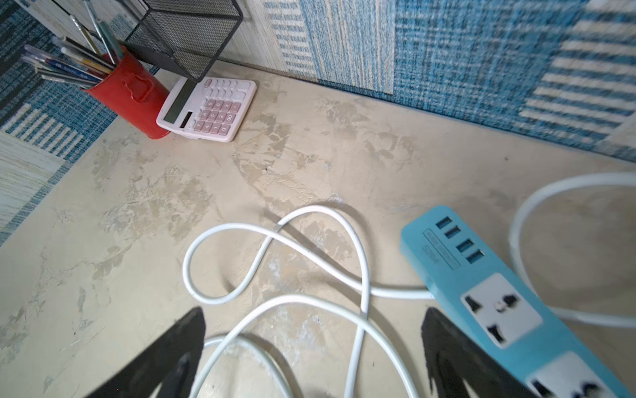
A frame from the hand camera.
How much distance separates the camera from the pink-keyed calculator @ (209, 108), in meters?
I'd estimate 0.385 meters.

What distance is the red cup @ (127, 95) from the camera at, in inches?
It's 14.3 inches away.

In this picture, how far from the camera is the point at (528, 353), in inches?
About 5.8 inches.

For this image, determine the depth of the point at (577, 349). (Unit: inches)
It's 5.5 inches away.

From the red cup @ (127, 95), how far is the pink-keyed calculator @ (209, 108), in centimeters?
About 12.7 centimeters apart.

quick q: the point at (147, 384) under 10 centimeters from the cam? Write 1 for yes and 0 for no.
1

